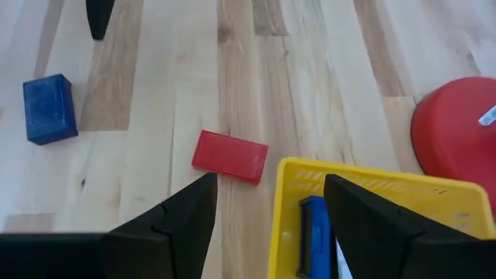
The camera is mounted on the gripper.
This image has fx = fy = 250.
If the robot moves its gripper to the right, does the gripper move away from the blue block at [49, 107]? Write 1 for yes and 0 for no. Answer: 1
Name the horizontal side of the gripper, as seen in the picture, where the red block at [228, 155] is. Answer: Left.
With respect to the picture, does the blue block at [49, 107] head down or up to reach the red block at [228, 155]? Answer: Down.
